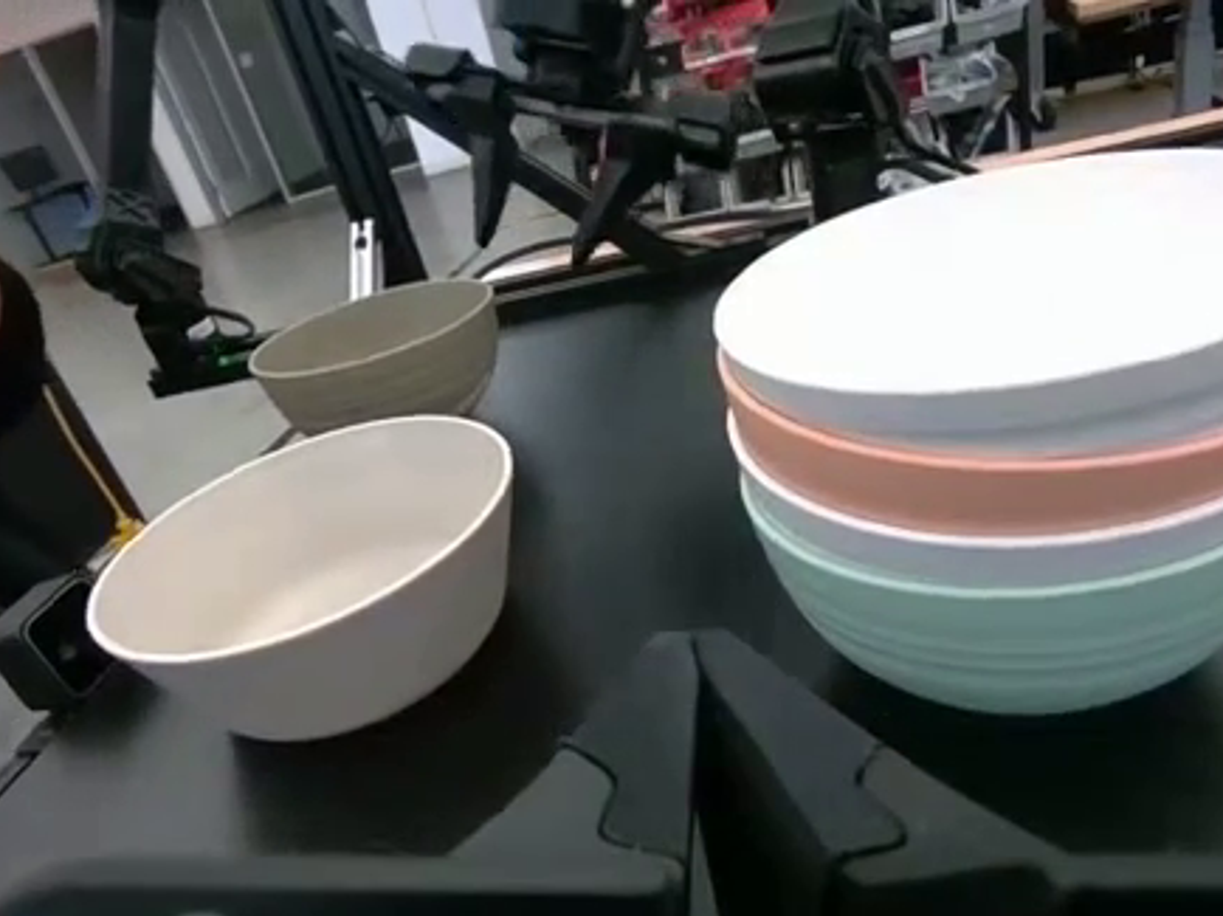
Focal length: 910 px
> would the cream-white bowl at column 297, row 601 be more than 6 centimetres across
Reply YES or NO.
YES.
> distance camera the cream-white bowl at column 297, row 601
Somewhere near 41.5 centimetres.
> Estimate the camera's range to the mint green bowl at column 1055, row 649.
About 20.5 centimetres from the camera.
